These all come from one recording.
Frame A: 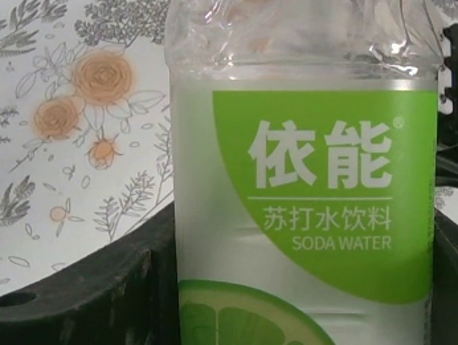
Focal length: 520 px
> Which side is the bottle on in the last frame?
right
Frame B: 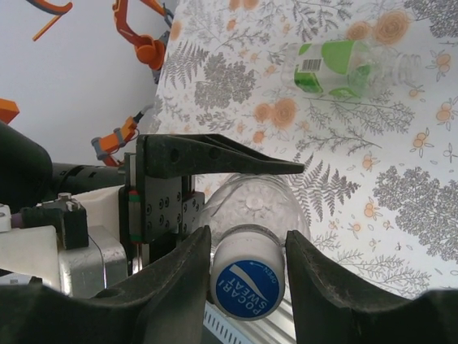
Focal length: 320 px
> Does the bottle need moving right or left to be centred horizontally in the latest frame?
left
